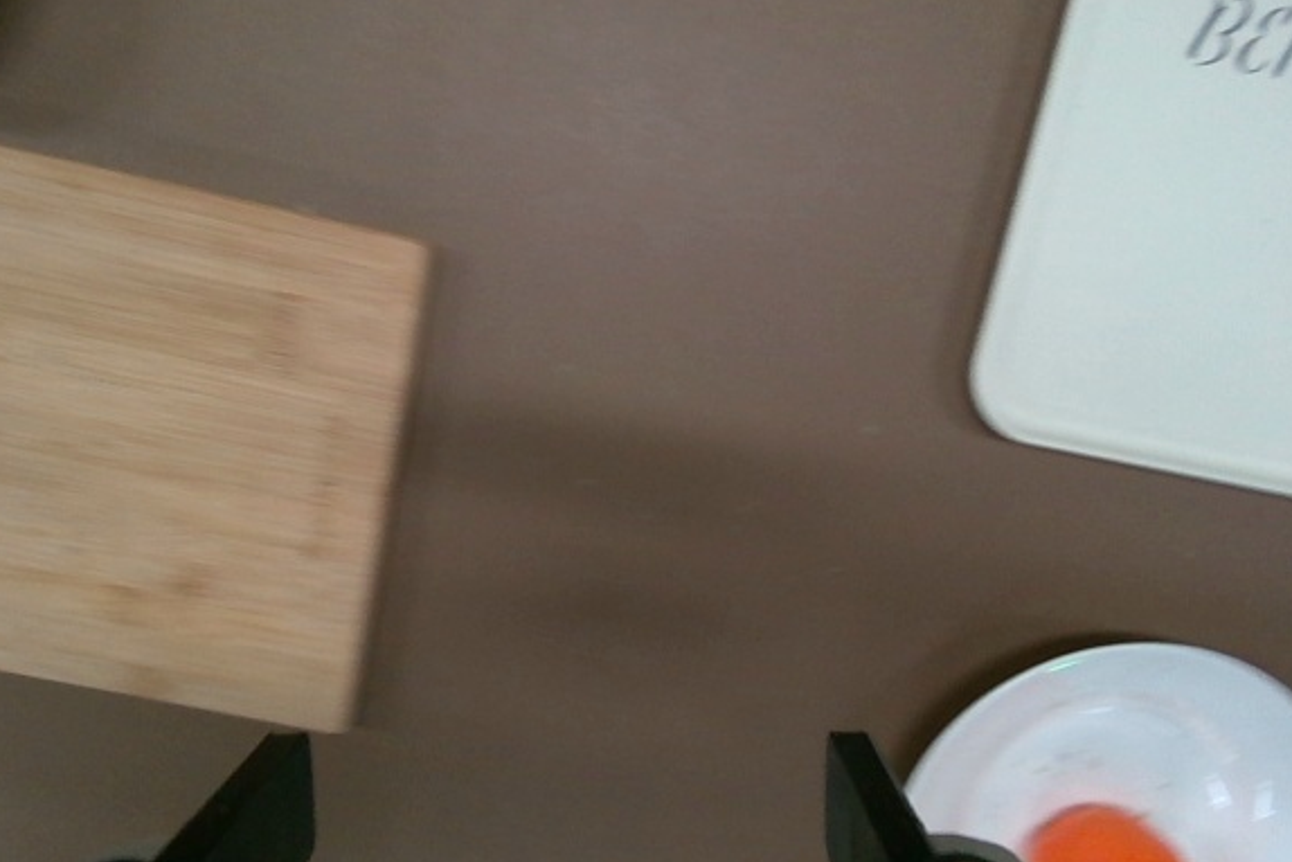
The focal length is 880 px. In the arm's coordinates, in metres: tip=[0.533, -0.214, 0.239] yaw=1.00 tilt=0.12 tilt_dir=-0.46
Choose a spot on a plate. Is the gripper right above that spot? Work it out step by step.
Plate: at (1182, 737)
Spot straight below the gripper: (596, 442)
Offset right in the image ≈ 0.289 m
Offset up in the image ≈ -0.157 m
Image right, in the arm's axes = (cos(yaw), sin(yaw)) = (cos(1.00), sin(1.00)) = (0.540, 0.841)
Image up, in the arm's axes = (-sin(yaw), cos(yaw)) = (-0.841, 0.540)
Move = offset right × image right + offset up × image up = 0.289 × (0.540, 0.841) + (-0.157) × (-0.841, 0.540) = (0.288, 0.158) m
New position = tip + move = (0.533, -0.214) + (0.288, 0.158) = (0.821, -0.056) m
Distance to move = √(0.288² + 0.158²) = 0.328 m
Lined up (within 0.02 m)? 0.328 ≥ 0.02, so no
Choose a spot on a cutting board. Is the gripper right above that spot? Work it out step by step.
Cutting board: at (156, 376)
Spot straight below the gripper: (596, 442)
Offset right in the image ≈ -0.194 m
Offset up in the image ≈ 0.038 m
Image right, in the arm's axes = (cos(yaw), sin(yaw)) = (cos(1.00), sin(1.00)) = (0.540, 0.841)
Image up, in the arm's axes = (-sin(yaw), cos(yaw)) = (-0.841, 0.540)
Move = offset right × image right + offset up × image up = -0.194 × (0.540, 0.841) + 0.038 × (-0.841, 0.540) = (-0.137, -0.143) m
New position = tip + move = (0.533, -0.214) + (-0.137, -0.143) = (0.396, -0.357) m
Distance to move = √((-0.137)² + (-0.143)²) = 0.198 m
Lined up (within 0.02 m)? 0.198 ≥ 0.02, so no
